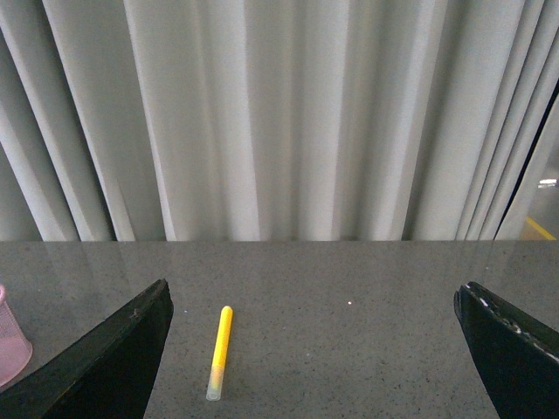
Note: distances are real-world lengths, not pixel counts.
distance from point <166, 65> to point <136, 64>: 4.4cm
d(point <379, 80>, point <185, 361>): 51.1cm
camera range to point <244, 30>: 48.8cm
point <196, 388> distance from lens: 39.8cm
distance camera to point <379, 80>: 56.9cm
point <185, 361> z distance from camera: 43.1cm
range to point <156, 196>: 68.2cm
